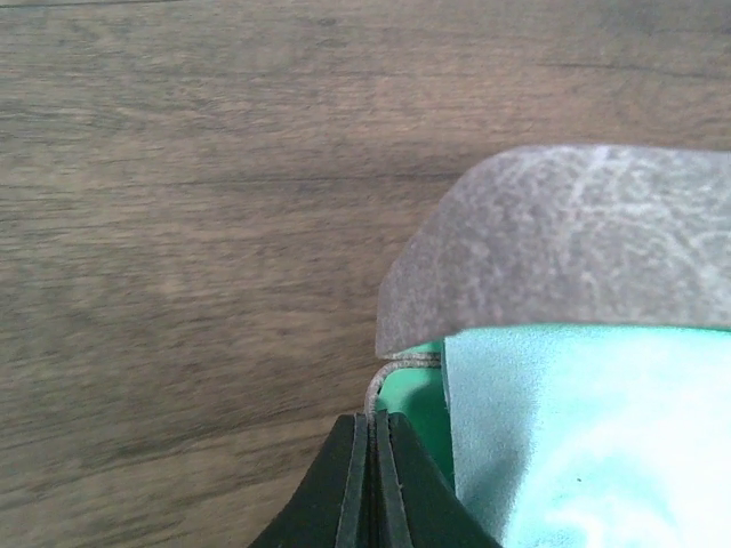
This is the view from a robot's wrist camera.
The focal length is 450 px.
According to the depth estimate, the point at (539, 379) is 100 mm from the camera.
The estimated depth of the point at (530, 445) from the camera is 97 mm.
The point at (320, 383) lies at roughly 110 mm from the camera.
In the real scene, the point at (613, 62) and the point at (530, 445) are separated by 146 mm, point to point.
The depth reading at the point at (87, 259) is 112 mm.
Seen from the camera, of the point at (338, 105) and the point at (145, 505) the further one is the point at (338, 105).
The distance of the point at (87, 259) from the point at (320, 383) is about 67 mm.
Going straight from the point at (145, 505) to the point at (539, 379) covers 91 mm.
